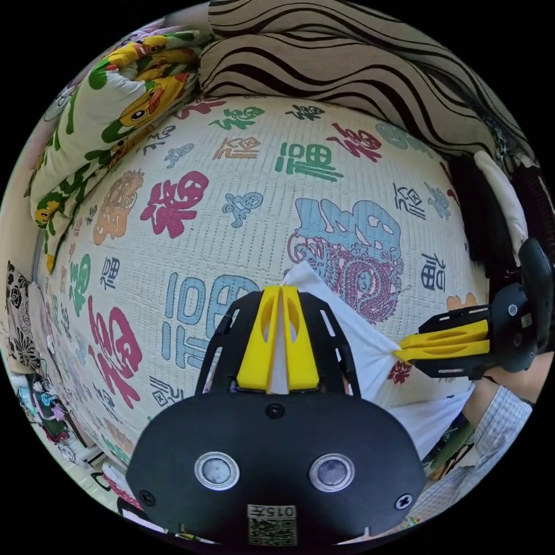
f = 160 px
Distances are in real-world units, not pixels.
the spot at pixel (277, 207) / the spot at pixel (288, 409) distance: 21.2cm
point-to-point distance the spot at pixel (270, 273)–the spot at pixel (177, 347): 16.2cm
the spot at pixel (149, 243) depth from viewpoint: 20.0cm
